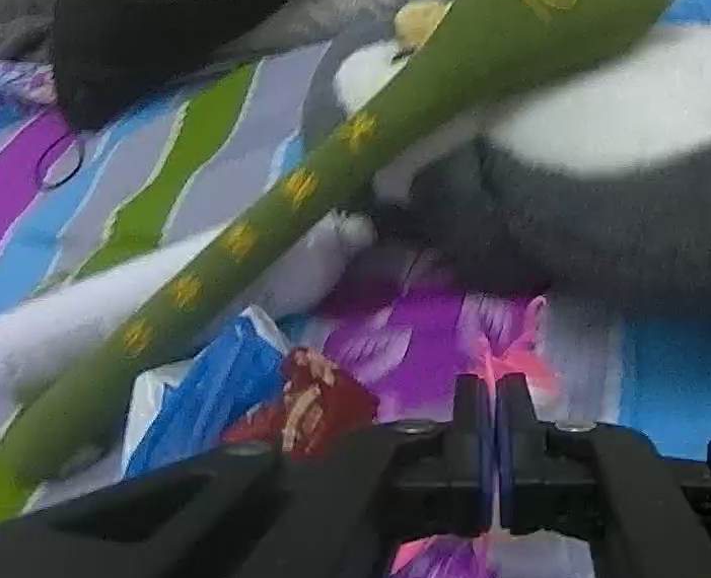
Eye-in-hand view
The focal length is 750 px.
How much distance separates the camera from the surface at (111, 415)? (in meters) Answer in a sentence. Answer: The z-distance from the camera to the surface at (111, 415) is 0.380 m.
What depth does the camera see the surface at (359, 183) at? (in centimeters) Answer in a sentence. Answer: Measured from the camera, the surface at (359, 183) is 34.8 cm away.
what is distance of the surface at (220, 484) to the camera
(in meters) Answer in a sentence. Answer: The surface at (220, 484) has a depth from the camera of 0.087 m.
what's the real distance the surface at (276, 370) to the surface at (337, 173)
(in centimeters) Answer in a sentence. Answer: The distance of the surface at (276, 370) from the surface at (337, 173) is about 11.1 cm.
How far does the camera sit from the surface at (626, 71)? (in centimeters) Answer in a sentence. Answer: In this image, the depth of the surface at (626, 71) is roughly 31.0 cm.
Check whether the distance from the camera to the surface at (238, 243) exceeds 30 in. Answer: no
